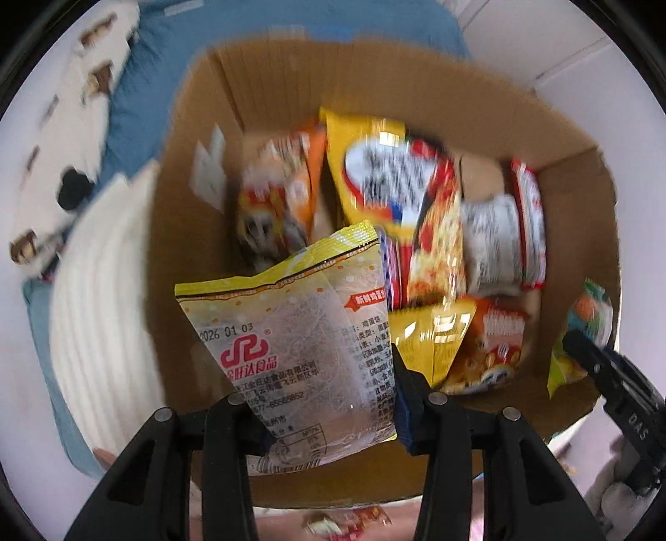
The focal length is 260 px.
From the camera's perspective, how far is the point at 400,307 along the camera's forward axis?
0.550 feet

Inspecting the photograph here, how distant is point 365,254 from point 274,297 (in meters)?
0.033

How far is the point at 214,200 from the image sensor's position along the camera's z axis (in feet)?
0.484

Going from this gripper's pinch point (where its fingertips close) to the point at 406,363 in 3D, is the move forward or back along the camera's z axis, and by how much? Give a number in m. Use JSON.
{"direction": "forward", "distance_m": 0.030}

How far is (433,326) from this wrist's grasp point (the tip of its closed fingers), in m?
0.070

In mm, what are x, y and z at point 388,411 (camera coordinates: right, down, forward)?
(20, 49, 87)

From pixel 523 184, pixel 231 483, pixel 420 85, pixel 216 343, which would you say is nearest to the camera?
pixel 231 483

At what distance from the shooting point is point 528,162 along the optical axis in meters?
0.196

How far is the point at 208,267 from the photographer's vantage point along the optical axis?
0.145 m

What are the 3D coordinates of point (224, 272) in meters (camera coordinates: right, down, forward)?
(-0.078, -0.007, 0.167)

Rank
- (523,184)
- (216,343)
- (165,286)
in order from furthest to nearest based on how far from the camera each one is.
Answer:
1. (523,184)
2. (165,286)
3. (216,343)

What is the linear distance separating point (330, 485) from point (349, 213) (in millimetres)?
171

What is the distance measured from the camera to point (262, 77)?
0.116 meters

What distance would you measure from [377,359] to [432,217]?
0.128 meters

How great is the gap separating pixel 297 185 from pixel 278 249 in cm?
4.1

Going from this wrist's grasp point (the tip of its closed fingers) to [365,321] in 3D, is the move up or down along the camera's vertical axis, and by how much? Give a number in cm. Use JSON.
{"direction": "up", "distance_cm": 2.2}

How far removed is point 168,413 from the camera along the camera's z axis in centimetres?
6.3

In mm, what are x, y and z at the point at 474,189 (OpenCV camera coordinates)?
(134, -91, 210)

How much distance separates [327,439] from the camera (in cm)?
8.2

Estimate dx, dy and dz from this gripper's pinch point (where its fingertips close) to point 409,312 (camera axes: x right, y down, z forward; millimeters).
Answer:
(48, -16, 31)

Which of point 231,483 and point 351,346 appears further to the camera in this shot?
point 351,346

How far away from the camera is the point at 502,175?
21.2cm

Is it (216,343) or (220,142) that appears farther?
(220,142)

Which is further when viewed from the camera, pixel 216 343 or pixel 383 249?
pixel 383 249

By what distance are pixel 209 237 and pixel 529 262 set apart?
0.278 metres

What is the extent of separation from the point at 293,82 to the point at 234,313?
0.148 meters

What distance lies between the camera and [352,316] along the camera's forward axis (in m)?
0.081
